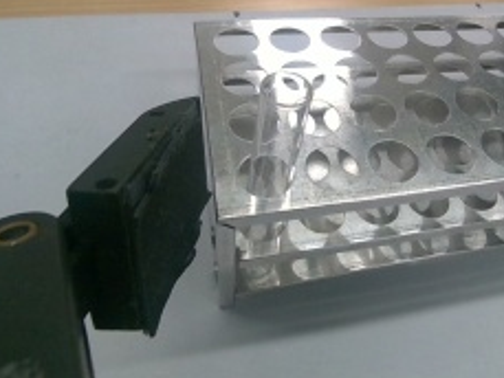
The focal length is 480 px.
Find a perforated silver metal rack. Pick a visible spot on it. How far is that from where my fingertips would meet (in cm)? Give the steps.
Where the fingertips would meet: at (361, 129), depth ≈ 11.2 cm
Perforated silver metal rack: at (430, 82), depth ≈ 20.5 cm
Forward = object depth − fingertip depth = 20.5 − 11.2 = 9.3 cm
Right of the fingertips ≈ 3.8 cm
Down from the fingertips ≈ -1.9 cm
Distance = √(forward² + right² + down²) = √(9.3² + 3.8² + (-1.9)²) = 10.2 cm
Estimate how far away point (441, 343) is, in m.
0.203
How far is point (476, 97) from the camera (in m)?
0.202
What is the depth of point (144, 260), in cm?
7.0
